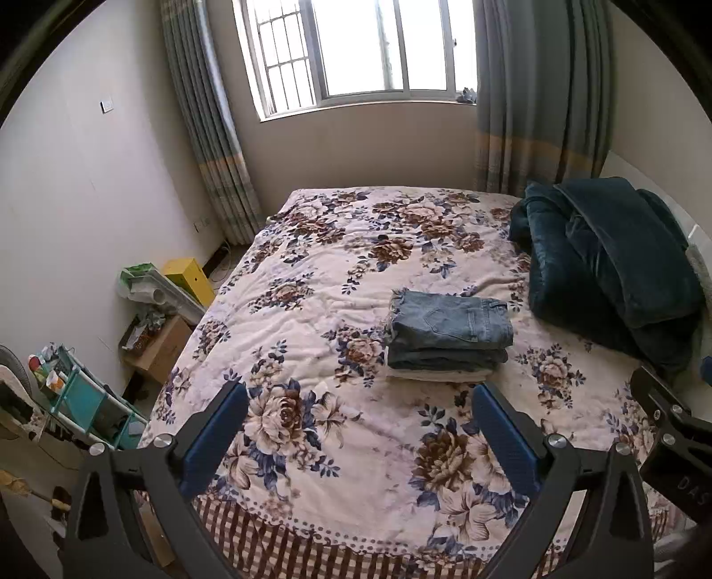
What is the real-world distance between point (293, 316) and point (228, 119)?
157.8 cm

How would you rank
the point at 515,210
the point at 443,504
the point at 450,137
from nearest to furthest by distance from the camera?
the point at 443,504 < the point at 515,210 < the point at 450,137

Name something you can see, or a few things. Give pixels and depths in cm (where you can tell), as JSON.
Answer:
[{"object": "floral bed cover", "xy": [311, 312], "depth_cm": 91.9}, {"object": "teal shelf cart", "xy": [84, 401]}]

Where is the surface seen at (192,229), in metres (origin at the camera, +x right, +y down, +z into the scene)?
(-1.301, -0.586, 1.825)

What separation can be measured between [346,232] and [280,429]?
89.7 centimetres

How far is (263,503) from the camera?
0.501 m

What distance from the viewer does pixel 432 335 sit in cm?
63.2

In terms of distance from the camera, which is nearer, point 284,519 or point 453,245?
point 284,519

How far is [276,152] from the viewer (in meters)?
1.720

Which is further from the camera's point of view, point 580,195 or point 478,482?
point 580,195

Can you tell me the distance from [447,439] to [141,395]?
70.99 inches

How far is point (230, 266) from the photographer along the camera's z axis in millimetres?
2096

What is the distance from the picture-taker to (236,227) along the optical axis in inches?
81.89

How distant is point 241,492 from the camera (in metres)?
0.519

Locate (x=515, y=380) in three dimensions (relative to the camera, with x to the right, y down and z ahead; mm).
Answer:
(449, 217, 660)

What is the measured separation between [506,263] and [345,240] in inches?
27.50

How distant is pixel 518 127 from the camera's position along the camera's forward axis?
44.57 inches

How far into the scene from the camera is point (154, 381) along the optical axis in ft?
4.307
